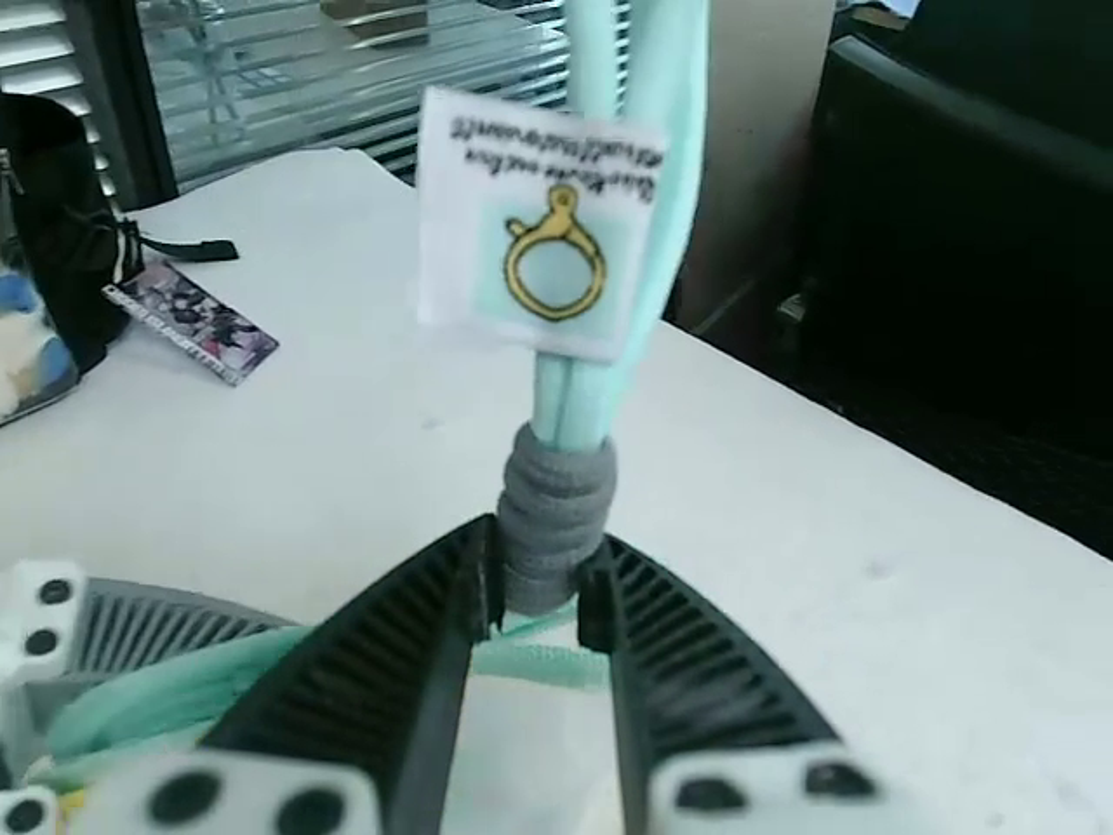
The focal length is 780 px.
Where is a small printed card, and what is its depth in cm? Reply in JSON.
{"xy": [539, 199], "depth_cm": 9.9}
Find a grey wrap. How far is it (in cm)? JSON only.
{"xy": [559, 494], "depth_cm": 12.2}
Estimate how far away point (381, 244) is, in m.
0.630
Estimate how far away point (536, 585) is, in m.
0.129
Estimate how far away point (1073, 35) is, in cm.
61.1
